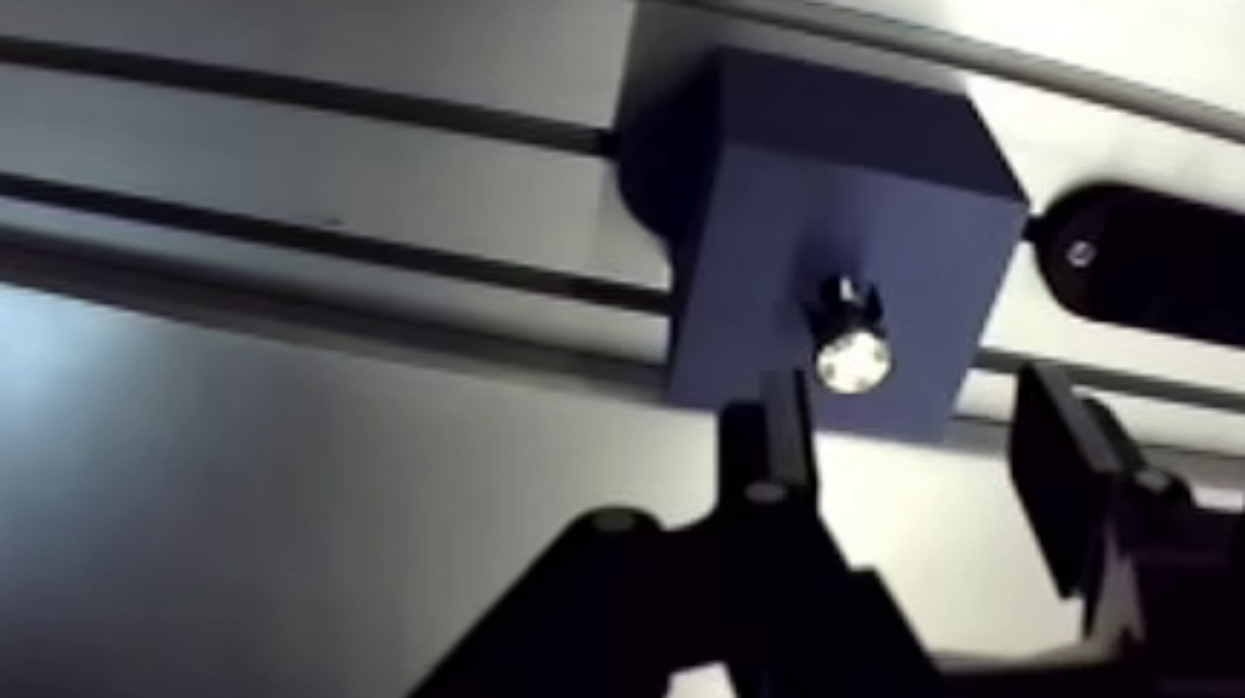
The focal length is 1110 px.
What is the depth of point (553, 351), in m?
0.36
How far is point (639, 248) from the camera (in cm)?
33.7
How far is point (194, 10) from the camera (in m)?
0.29
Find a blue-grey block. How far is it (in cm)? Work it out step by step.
Position in the image: (855, 188)
Edges: (691, 225), (1001, 273)
Size in the image = sqrt((1001 - 691)**2 + (273 - 225)**2) = 314 px
Actual size ~ 7.6 cm
Distance from the camera = focal length * actual size / size in the image = 1110 * 7.6 / 314 = 26.9 cm
